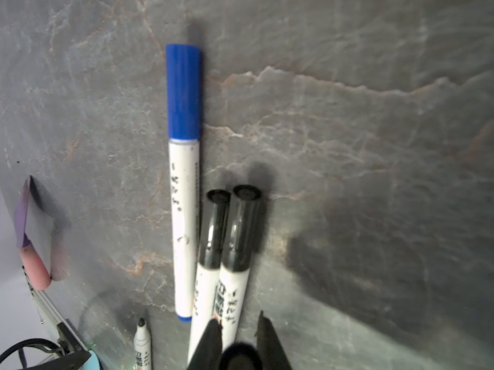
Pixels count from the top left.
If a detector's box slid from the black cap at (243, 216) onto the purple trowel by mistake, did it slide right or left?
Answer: left
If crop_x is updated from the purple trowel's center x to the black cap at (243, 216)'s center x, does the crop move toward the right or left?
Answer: right
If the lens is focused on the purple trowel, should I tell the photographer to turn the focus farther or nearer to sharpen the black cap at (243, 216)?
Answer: nearer
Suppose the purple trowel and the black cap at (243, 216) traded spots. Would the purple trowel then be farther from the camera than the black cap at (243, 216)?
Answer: no
